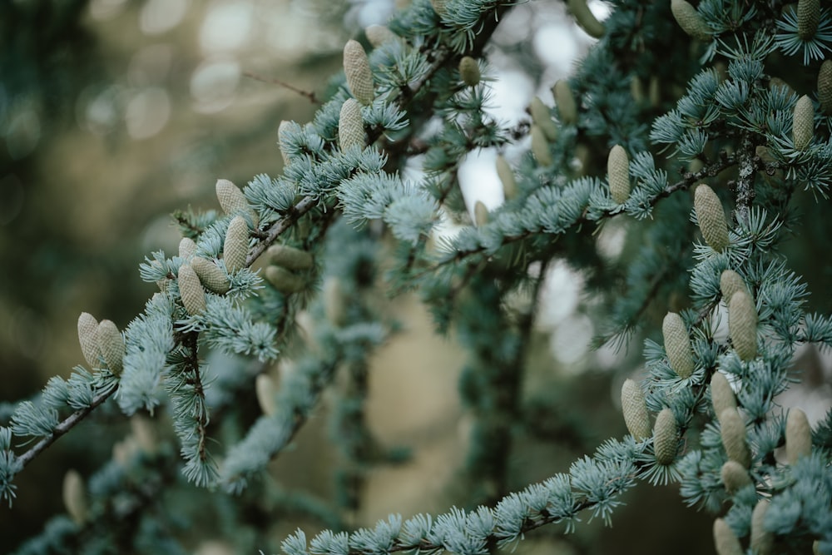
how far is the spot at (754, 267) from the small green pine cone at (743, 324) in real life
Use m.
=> 0.070 m.
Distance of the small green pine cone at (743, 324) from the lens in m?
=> 0.493 m.
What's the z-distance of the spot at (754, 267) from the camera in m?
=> 0.546 m.
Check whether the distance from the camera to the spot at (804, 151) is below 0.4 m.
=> No.
